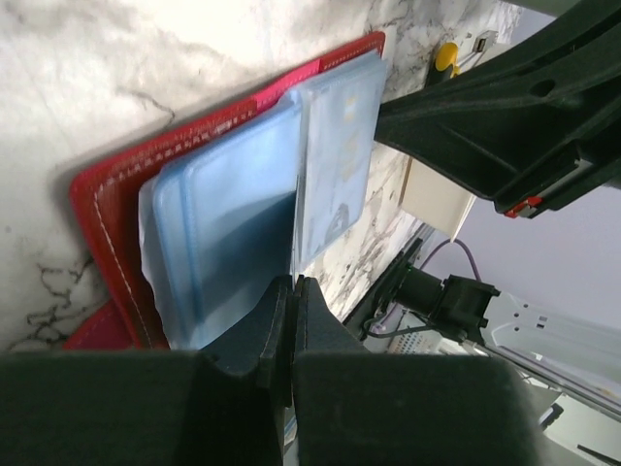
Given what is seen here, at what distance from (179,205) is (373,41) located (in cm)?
12.8

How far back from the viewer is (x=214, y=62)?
0.102 meters

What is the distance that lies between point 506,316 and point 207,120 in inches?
19.56

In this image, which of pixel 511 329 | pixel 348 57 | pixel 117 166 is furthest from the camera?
pixel 511 329

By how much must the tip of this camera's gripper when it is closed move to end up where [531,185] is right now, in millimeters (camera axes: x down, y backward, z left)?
(-44, -37, -114)

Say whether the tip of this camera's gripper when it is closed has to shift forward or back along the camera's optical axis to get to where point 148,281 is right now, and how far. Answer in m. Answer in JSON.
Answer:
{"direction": "back", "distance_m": 0.047}

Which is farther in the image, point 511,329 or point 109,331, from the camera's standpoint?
point 511,329

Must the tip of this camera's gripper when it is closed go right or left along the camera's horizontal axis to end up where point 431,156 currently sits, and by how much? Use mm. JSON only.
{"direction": "right", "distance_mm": 69}

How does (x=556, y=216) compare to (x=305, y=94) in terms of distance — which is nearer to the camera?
(x=305, y=94)

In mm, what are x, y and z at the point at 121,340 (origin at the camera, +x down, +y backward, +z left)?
(30, -112, 57)

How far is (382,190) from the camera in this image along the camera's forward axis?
31.0cm

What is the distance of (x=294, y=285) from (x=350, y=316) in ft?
1.096

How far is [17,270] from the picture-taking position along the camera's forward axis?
7.9 centimetres

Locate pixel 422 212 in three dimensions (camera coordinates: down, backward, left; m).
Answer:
(-0.025, -0.369, -0.106)

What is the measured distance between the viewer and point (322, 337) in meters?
0.086

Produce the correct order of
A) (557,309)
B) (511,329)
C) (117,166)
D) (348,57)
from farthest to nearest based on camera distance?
(557,309), (511,329), (348,57), (117,166)

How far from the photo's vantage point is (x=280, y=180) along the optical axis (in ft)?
0.452

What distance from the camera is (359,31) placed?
0.533 feet

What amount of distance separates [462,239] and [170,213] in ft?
2.711

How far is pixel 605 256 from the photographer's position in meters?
0.691

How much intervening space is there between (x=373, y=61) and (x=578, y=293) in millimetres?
785

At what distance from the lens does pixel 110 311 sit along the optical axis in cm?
10.5

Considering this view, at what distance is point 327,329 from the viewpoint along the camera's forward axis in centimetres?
9.1

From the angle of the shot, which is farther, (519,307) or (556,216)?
(556,216)

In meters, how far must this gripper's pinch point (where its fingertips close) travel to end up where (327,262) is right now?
0.118

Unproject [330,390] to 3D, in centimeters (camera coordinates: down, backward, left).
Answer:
(1.3, -3.1, -0.1)

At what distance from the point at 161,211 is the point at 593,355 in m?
0.501
